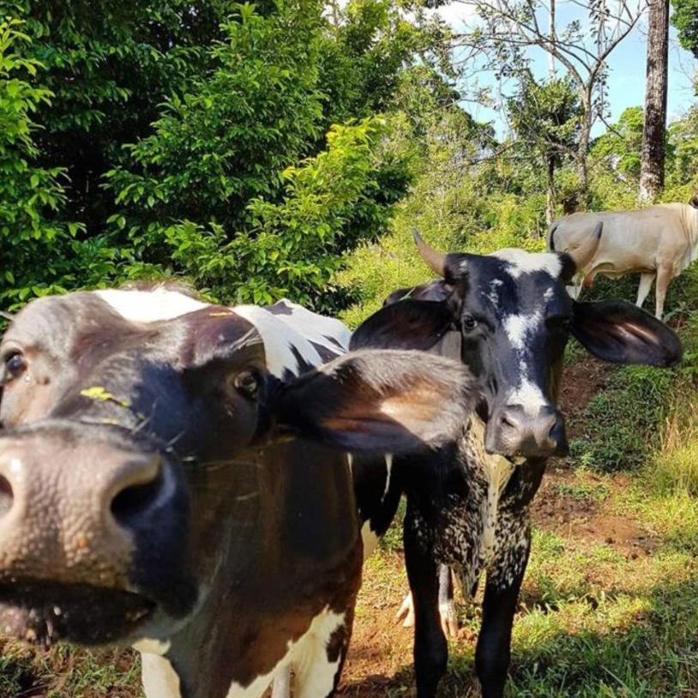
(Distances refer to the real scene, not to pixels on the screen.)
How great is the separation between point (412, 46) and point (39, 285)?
29.2ft

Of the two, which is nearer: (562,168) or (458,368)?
(458,368)

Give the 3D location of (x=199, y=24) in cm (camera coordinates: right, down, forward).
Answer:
(-125, -272, 596)

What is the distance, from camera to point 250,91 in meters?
4.82

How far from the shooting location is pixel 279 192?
18.1 feet

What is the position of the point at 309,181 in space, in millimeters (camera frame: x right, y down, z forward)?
(-270, -1139, 4834)

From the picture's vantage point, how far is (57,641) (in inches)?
49.4

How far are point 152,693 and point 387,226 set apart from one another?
16.8 ft

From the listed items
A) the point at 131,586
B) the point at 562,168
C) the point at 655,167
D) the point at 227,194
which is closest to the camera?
the point at 131,586

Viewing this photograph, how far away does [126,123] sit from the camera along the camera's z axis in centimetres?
540

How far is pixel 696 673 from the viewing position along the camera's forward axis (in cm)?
300

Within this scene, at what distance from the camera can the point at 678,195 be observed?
1082 centimetres

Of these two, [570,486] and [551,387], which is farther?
[570,486]

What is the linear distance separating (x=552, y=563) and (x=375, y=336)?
236 centimetres

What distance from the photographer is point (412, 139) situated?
1722 cm

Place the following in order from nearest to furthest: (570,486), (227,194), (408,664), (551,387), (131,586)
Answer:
(131,586), (551,387), (408,664), (227,194), (570,486)

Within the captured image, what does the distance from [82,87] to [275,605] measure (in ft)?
12.8

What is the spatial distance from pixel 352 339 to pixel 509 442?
0.88 metres

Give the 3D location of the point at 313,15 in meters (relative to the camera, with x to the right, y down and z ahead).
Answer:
(-0.29, -2.70, 5.76)

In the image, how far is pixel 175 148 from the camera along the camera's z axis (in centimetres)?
479

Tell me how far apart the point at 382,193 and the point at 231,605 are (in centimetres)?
605

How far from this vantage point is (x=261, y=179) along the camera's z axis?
16.9 ft

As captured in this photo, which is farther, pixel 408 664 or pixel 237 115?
pixel 237 115
